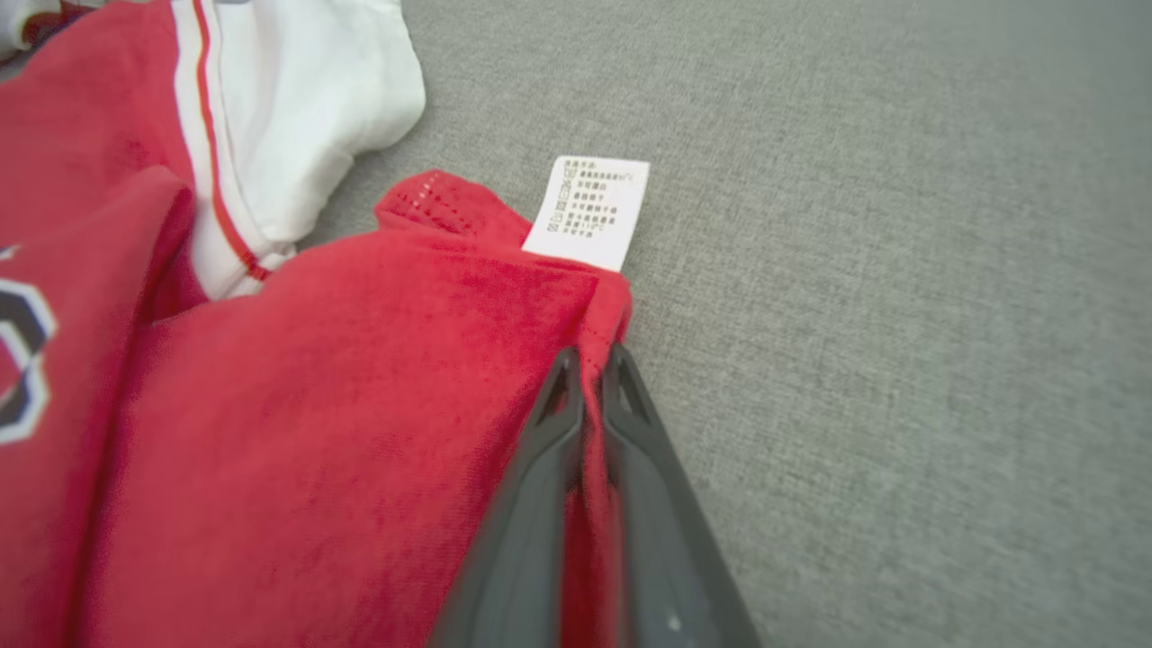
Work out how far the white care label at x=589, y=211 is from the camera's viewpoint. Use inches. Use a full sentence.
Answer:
The estimated depth of the white care label at x=589, y=211 from the camera is 4.4in.
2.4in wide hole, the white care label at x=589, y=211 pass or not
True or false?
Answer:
True
